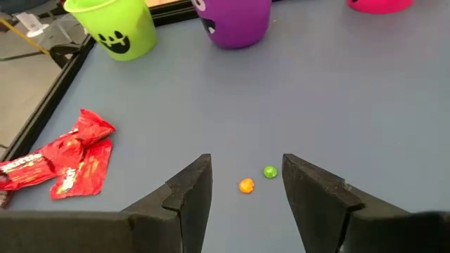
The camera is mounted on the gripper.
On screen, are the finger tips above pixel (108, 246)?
Yes.
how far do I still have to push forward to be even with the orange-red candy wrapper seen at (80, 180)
Approx. 16.2cm.
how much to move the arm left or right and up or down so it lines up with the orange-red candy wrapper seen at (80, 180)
Left 20.5cm and down 11.1cm.
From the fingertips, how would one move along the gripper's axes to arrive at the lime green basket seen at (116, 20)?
Left 20.9cm, up 10.0cm and forward 34.9cm.
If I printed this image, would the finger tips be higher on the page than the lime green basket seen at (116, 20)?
No.
